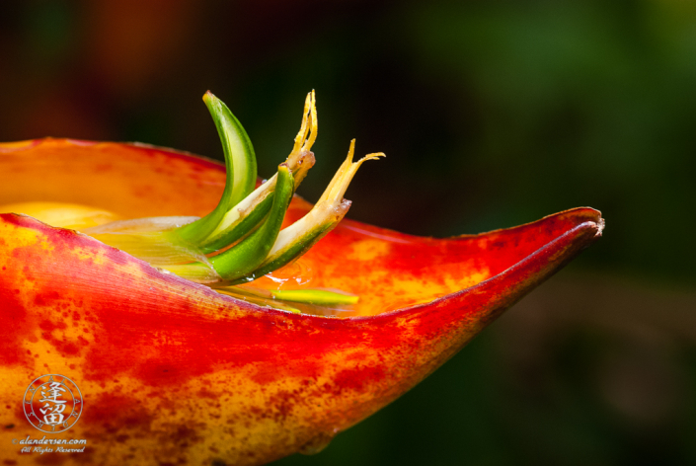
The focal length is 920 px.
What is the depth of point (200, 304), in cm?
13.7
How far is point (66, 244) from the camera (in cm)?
13.8
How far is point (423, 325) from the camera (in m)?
0.139
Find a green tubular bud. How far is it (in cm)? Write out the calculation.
Pixel: (234, 170)
Edge pixels: (206, 237), (236, 118)
Span in pixels = √((236 − 206)² + (237 − 118)²) = 123 px
True span ≈ 2.2 cm
Distance from the camera = focal length × true span ÷ span in pixels = 920 × 2.2 ÷ 123 = 16.5 cm
